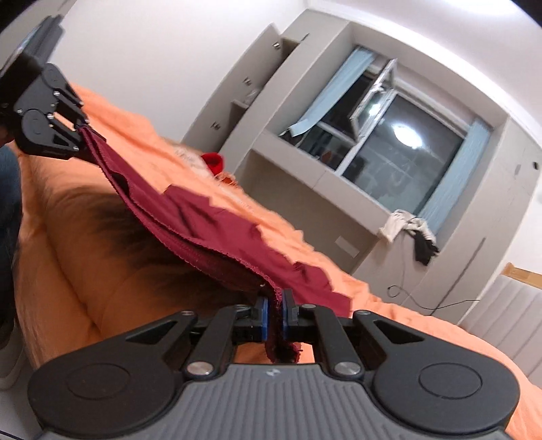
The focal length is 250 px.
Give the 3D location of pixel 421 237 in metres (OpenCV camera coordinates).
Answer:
(1.141, 0.037, 1.721)

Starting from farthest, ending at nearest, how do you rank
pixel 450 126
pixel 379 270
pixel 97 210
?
pixel 450 126 → pixel 379 270 → pixel 97 210

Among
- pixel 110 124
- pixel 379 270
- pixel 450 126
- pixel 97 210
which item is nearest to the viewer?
pixel 97 210

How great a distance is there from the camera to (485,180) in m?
1.521

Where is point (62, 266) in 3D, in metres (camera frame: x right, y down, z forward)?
(-0.249, 0.040, 0.212)

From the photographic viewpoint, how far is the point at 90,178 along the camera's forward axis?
0.302m

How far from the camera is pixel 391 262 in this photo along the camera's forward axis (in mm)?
1794

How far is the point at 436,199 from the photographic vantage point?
2.059 metres

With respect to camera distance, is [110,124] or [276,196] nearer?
[110,124]

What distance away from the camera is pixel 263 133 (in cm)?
213.9

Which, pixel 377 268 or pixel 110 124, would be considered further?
pixel 377 268

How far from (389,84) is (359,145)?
815 mm

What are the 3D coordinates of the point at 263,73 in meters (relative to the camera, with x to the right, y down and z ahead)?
(-0.131, -1.695, 2.280)

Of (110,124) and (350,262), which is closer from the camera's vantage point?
(110,124)

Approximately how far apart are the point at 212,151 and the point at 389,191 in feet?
6.574

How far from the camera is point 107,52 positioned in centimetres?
104.1

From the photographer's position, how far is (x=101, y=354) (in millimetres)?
53

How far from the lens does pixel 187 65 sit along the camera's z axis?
1.619 metres

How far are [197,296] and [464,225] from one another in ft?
6.886

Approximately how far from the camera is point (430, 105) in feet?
7.120

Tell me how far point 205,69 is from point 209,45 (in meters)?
0.234

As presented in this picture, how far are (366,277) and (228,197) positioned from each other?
143.9cm

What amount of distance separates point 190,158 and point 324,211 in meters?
1.593
